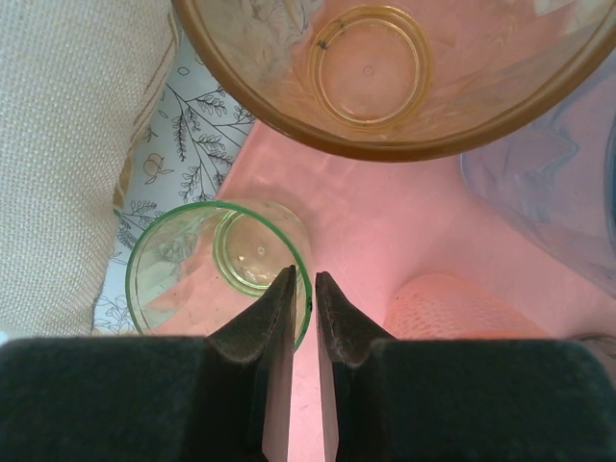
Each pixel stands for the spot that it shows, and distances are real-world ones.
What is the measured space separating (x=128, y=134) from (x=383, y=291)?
0.494ft

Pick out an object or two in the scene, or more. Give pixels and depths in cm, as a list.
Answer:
- green tumbler (183, 269): 17.4 cm
- orange tumbler (385, 77): 19.2 cm

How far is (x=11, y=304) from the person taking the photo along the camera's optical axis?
148mm

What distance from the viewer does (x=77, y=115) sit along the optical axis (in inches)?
4.86

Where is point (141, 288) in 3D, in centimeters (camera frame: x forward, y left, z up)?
(15.2, 6.8, -2.4)

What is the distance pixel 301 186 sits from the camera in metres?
0.209

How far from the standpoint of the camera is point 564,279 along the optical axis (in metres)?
0.203

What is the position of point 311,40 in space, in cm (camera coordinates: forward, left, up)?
(19.0, -0.1, 9.5)

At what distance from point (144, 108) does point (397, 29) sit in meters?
0.126

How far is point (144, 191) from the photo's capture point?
22.4 centimetres

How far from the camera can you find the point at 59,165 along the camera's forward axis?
0.127 meters

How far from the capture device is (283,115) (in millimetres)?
69

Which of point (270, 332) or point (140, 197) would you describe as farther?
point (140, 197)

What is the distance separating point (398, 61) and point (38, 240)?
17.7 centimetres

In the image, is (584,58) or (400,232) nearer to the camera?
(584,58)

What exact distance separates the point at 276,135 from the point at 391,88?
6.4cm

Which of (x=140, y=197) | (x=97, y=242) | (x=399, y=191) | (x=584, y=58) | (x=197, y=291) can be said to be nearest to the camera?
(x=584, y=58)

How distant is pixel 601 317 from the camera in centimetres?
20.5
